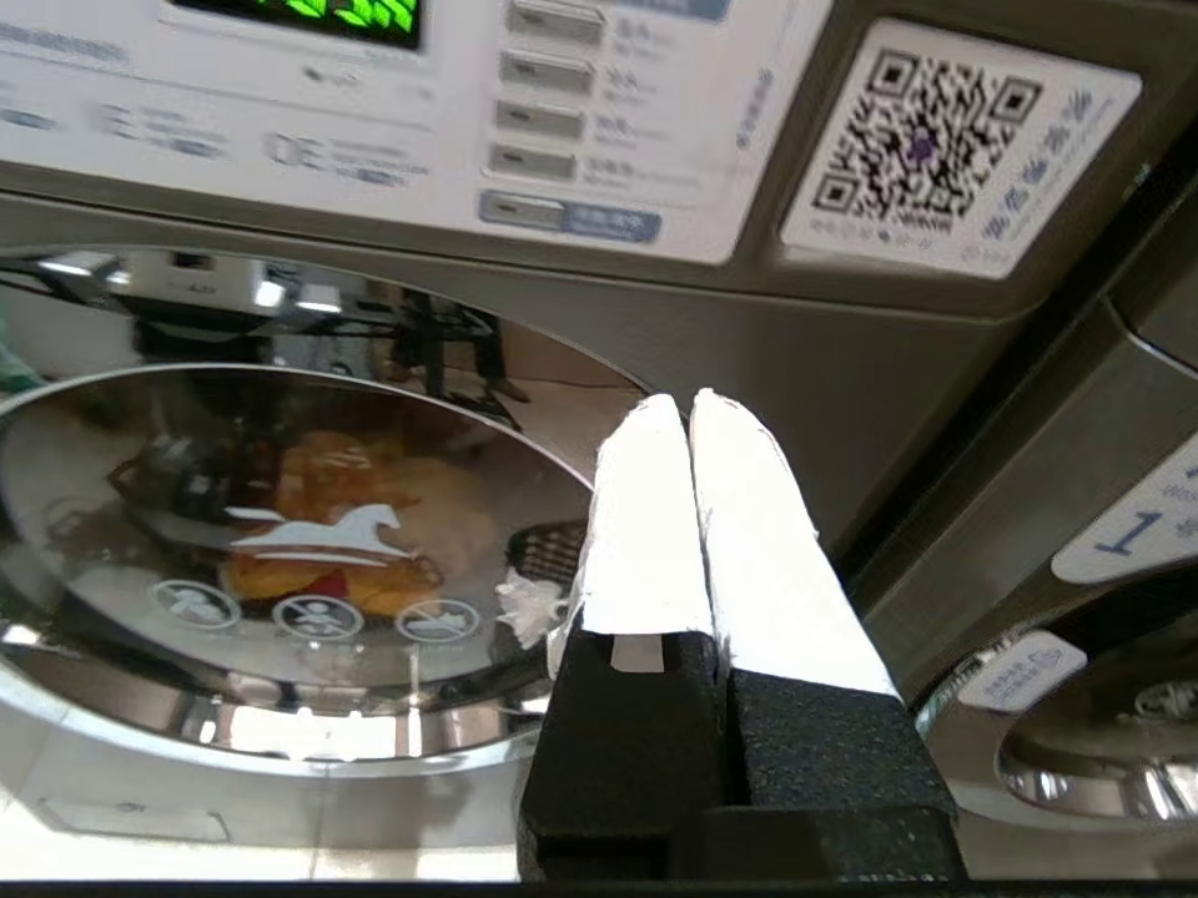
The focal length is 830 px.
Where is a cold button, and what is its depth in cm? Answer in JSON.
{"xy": [530, 70], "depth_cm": 25.0}
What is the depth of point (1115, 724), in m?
0.669
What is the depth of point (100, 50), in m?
0.238
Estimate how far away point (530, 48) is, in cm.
24.4
